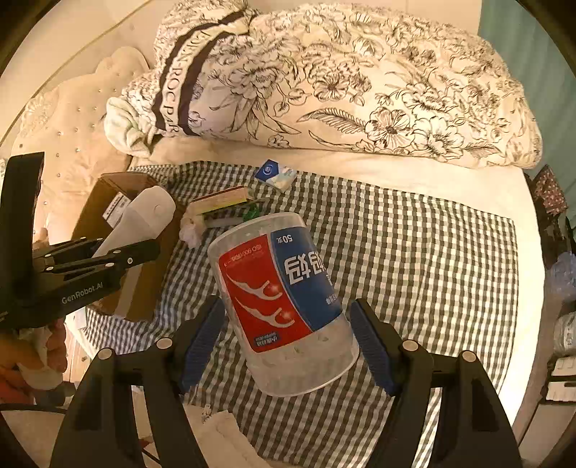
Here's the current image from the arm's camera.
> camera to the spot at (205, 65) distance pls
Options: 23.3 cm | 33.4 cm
33.4 cm
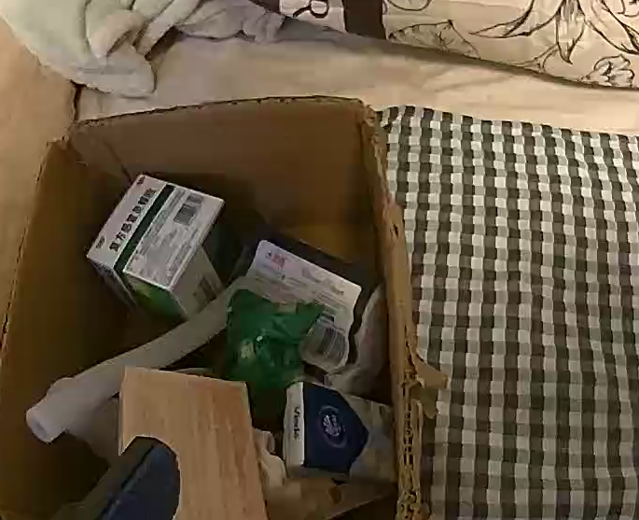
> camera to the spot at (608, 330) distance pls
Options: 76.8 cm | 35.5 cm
35.5 cm
